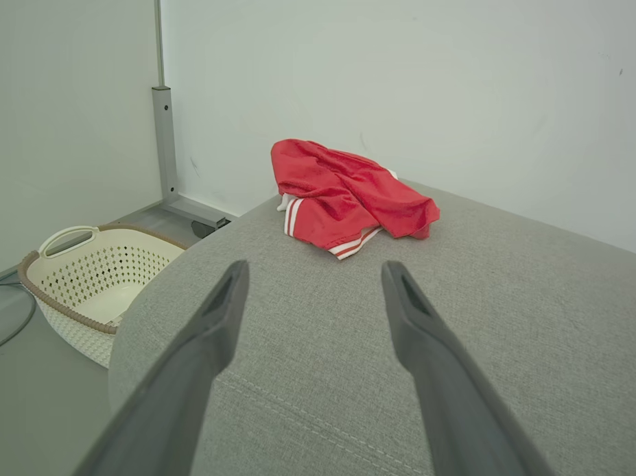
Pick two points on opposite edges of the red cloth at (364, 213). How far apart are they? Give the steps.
Physical size ≈ 17.0 cm
Endpoints: (274, 171), (414, 237)
Size in pixels = √((414 - 274)² + (237 - 171)²) = 155 px
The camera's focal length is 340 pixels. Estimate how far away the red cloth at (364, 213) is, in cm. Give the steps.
Depth = focal length × physical size / size in pixels = 340 × 17.0 / 155 = 37.3 cm
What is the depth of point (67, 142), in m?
0.66
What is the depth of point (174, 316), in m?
0.29
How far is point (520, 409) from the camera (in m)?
0.23
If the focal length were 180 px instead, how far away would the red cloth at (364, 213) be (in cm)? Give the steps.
Depth = focal length × physical size / size in pixels = 180 × 17.0 / 155 = 19.7 cm
